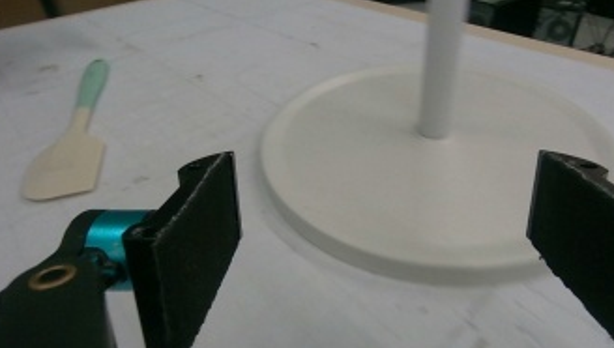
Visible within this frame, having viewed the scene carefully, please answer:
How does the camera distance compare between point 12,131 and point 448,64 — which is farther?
point 12,131

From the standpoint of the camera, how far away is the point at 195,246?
0.080m

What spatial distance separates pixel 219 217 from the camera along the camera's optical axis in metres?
0.093

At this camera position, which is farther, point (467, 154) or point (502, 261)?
point (467, 154)

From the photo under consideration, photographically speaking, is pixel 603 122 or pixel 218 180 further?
pixel 603 122

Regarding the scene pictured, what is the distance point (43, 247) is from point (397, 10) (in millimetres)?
437

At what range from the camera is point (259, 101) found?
31.6 centimetres

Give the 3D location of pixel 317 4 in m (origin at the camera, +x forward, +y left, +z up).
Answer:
(0.526, -0.014, 0.222)

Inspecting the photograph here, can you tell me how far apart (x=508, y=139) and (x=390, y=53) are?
180 mm

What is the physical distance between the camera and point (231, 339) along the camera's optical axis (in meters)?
0.160

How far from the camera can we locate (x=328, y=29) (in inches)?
17.52

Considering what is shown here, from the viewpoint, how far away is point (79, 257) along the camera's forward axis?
70 mm

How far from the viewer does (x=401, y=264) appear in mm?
168

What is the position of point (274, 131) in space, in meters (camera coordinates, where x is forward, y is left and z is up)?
(0.256, 0.020, 0.026)

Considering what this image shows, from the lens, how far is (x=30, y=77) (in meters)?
0.389

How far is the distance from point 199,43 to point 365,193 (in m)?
0.306

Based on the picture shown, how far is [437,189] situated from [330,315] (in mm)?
82
